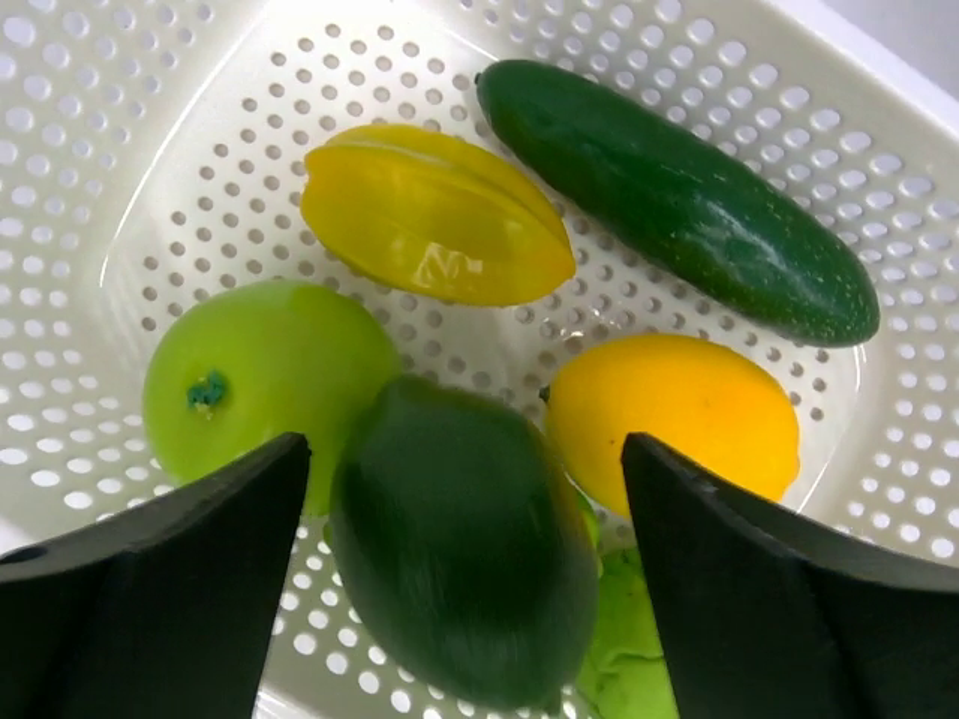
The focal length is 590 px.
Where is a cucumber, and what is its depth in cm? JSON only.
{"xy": [681, 202], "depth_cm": 19.2}
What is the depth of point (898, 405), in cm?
23.1
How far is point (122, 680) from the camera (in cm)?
7.1
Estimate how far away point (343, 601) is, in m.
0.203
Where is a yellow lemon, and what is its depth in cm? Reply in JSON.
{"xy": [684, 390], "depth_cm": 18.3}
